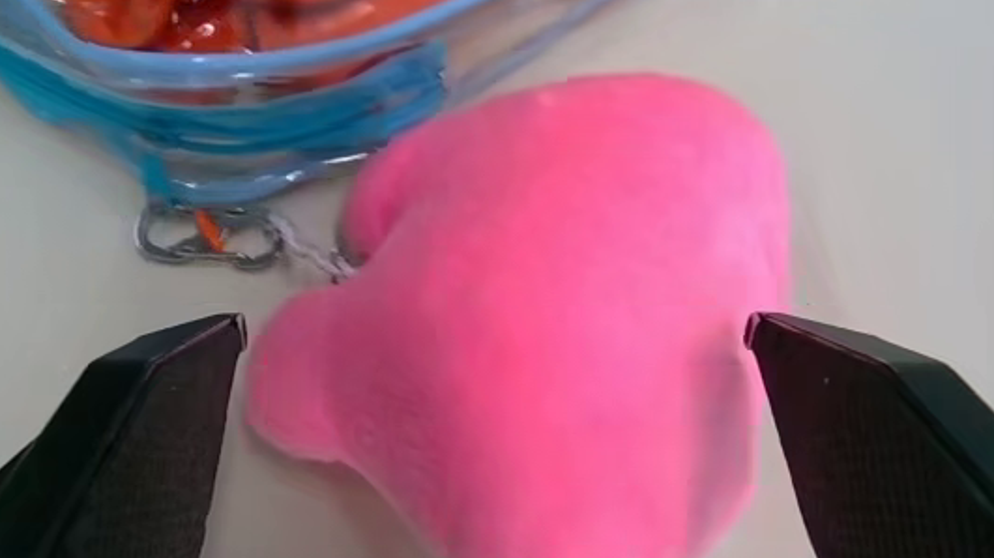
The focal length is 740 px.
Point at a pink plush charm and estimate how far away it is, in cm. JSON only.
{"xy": [528, 367], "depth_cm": 8.9}
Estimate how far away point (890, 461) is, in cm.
7.1
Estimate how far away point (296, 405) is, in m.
0.11
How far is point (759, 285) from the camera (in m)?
0.11
